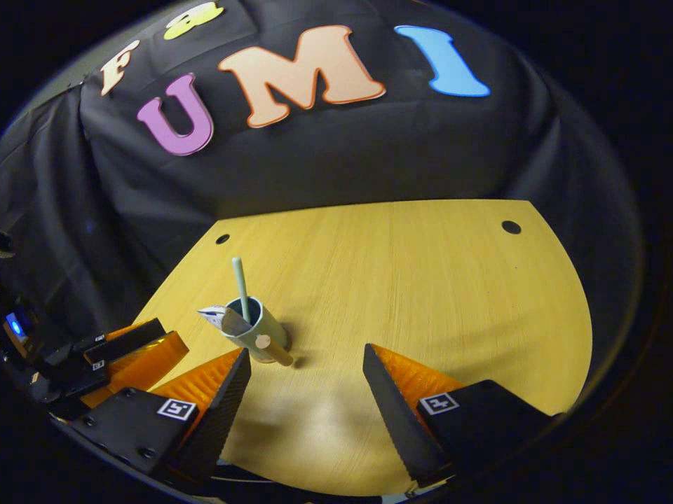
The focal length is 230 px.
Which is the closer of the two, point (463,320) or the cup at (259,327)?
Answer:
the cup at (259,327)
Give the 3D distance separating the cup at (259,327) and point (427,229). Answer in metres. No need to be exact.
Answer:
approx. 0.48 metres
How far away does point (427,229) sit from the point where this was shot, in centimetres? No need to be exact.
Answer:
approx. 56 centimetres
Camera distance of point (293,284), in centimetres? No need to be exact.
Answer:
approx. 50 centimetres
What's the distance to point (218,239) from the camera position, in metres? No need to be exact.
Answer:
approx. 0.75 metres
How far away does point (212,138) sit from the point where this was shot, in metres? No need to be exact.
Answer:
approx. 0.54 metres
